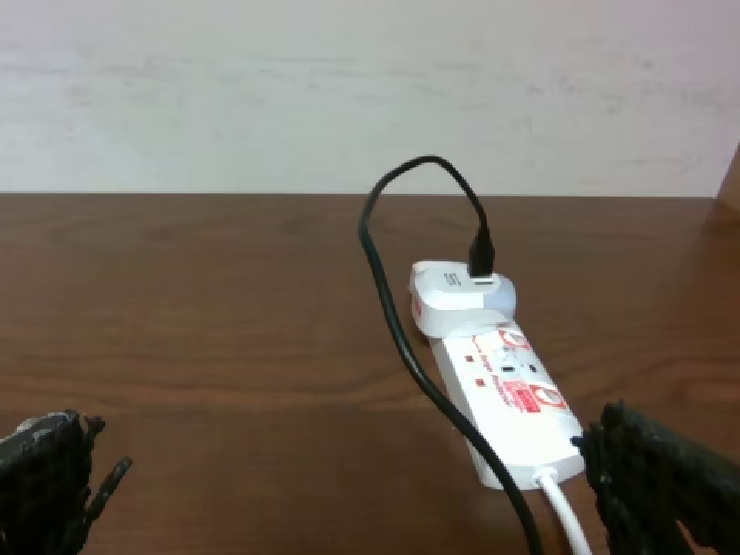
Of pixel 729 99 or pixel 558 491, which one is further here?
pixel 729 99

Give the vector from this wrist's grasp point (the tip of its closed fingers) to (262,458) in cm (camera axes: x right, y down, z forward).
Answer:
(-5.4, 6.9, 18.7)

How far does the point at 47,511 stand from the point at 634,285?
49.5cm

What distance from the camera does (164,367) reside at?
1.109 ft

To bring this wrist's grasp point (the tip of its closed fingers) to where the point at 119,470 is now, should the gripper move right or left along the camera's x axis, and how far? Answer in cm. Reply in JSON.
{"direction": "left", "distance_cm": 12.7}

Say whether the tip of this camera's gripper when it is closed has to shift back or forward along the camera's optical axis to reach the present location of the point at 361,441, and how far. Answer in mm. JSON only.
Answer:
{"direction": "forward", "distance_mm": 203}

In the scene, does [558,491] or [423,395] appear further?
[423,395]

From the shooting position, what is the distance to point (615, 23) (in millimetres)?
566

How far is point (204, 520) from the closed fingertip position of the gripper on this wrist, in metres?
0.19

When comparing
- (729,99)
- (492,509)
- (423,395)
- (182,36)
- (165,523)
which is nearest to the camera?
(165,523)

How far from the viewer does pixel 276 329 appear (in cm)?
38.2

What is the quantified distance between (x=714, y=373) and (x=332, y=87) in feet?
1.45

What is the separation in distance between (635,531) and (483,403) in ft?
0.73

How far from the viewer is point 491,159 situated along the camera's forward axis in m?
0.63

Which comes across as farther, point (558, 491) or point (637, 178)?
point (637, 178)

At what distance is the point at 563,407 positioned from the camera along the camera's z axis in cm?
30.1

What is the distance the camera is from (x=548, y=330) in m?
0.41

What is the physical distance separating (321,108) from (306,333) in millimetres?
302

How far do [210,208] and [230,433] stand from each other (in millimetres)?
329

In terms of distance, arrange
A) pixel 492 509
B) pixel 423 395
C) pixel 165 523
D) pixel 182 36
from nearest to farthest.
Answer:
pixel 165 523 < pixel 492 509 < pixel 423 395 < pixel 182 36

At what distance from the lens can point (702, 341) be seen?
0.41 m

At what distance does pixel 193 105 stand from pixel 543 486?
499mm

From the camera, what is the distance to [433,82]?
1.877 feet

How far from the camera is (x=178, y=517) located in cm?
24.7

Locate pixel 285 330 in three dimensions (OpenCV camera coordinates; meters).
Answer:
(-0.065, 0.041, 0.381)

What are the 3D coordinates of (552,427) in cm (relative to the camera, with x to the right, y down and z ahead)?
(10.0, 8.3, 28.6)

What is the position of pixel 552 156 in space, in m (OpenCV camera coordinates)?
(0.226, -0.151, 0.641)
